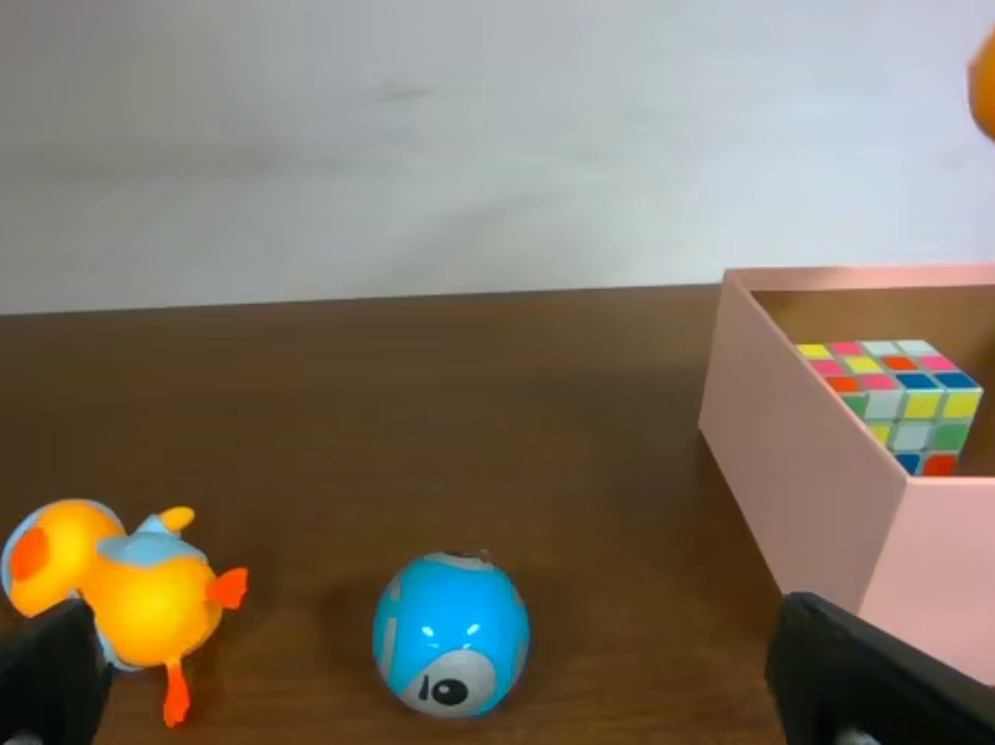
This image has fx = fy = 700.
From the hand's current position, the cube located at <894, 377> is to the right.
The orange toy located at <143, 578> sits 21.7 cm from the gripper's fingertips.
Measured at the fingertips, my distance to the ball is 15.5 cm.
